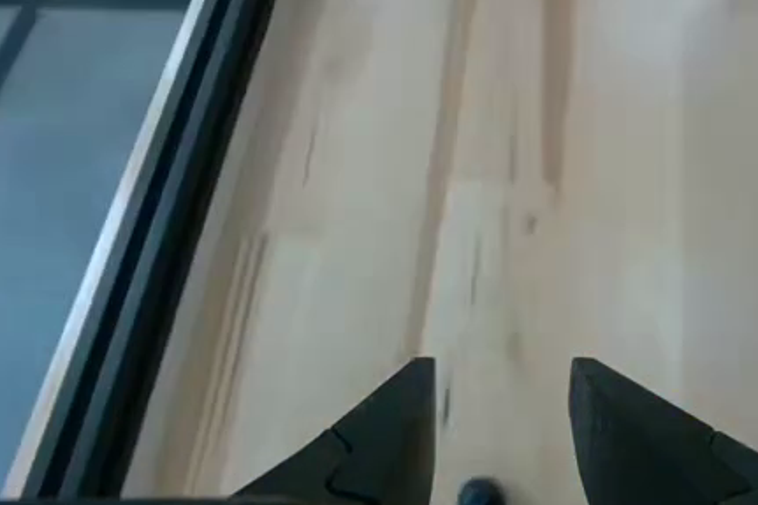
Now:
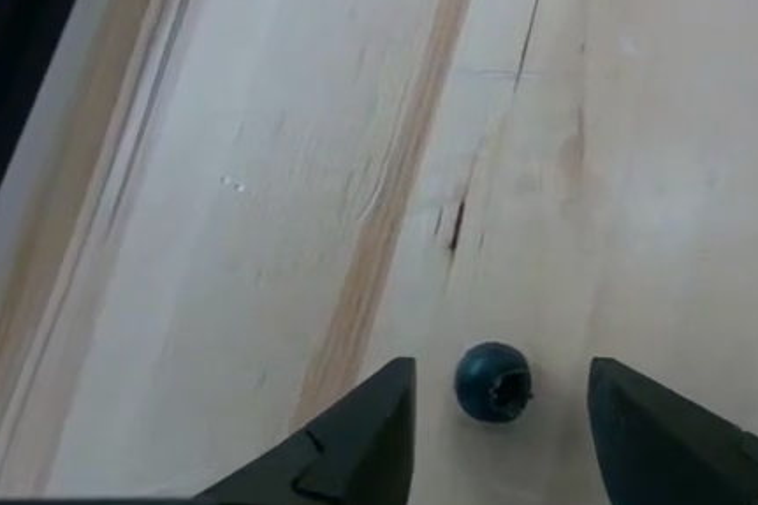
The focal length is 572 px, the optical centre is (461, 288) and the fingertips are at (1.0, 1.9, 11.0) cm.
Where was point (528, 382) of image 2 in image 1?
[503, 498]
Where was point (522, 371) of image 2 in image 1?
[499, 497]
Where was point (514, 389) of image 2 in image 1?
out of view
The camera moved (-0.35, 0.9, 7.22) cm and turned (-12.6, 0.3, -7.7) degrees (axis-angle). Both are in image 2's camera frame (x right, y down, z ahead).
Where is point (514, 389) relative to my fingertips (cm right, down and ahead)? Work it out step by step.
Same point in image 1: out of view, so can't triangulate
Depth: about 11.1 cm
Right of the camera = (x - centre x) * depth / focal length = (514 - 461) * 11.1 / 572 = 1.0 cm
Down from the camera = (y - centre y) * depth / focal length = (389 - 288) * 11.1 / 572 = 2.0 cm
Offset = (right, down, depth) - fingertips = (1.0, 2.0, 11.1) - (1.0, 1.9, 11.0) = (0.0, 0.1, 0.1) cm
Would the fingertips close on that exact spot? yes
